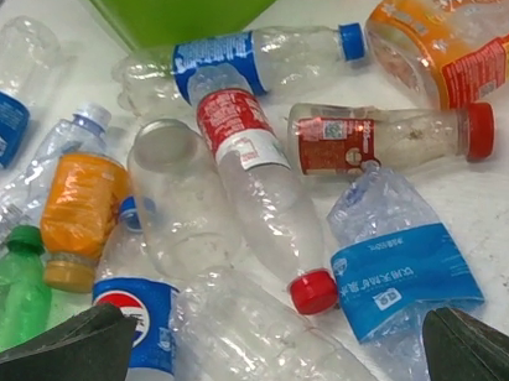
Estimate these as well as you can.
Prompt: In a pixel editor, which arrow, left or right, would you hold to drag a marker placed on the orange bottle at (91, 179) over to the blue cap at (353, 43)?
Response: right

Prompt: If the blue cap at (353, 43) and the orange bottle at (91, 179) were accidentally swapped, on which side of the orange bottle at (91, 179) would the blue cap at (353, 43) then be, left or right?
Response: left

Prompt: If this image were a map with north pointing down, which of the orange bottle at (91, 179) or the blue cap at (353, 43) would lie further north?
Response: the orange bottle

